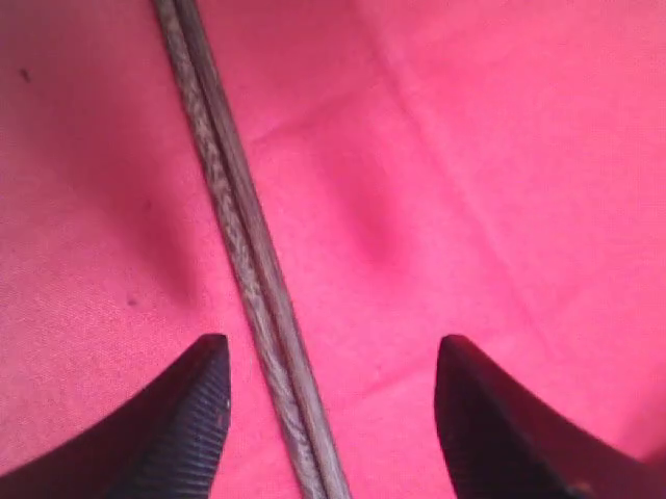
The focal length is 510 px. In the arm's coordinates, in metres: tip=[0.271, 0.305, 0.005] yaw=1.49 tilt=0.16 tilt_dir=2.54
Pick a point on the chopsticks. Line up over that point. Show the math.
Chopsticks: at (240, 239)
Spot straight below the gripper: (330, 341)
Error right in the image: about -0.023 m
Error up in the image: about 0.027 m
Image right, in the arm's axes = (cos(yaw), sin(yaw)) = (cos(1.49), sin(1.49)) = (0.081, 0.997)
Image up, in the arm's axes = (-sin(yaw), cos(yaw)) = (-0.997, 0.081)
Move = error right * image right + error up * image up = -0.023 * (0.081, 0.997) + 0.027 * (-0.997, 0.081) = (-0.029, -0.021) m
New position = tip + move = (0.271, 0.305) + (-0.029, -0.021) = (0.242, 0.284) m
Distance to move = sqrt((-0.029)^2 + (-0.021)^2) = 0.036 m
Lined up before moving (within 0.02 m)? 0.036 >= 0.02, so no
